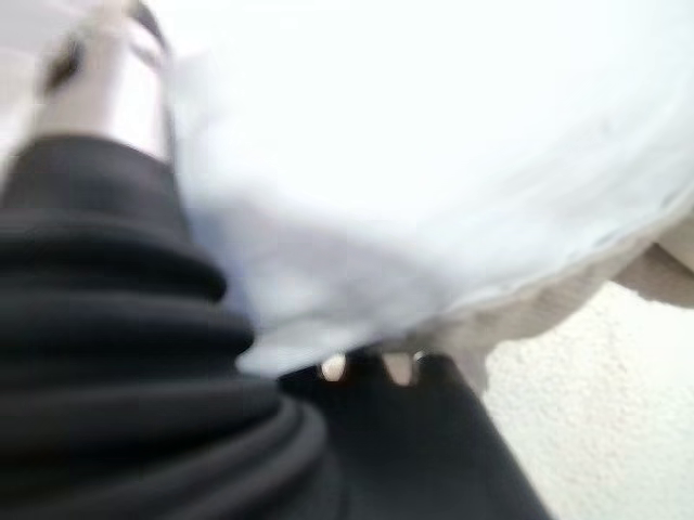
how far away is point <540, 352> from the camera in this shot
25.6 cm

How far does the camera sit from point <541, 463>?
24.5 cm

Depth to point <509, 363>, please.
25.4 cm

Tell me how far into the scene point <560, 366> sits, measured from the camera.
25.7 cm

